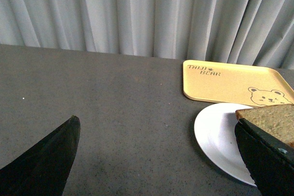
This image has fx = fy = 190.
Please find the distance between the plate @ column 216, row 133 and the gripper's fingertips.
35.1 centimeters
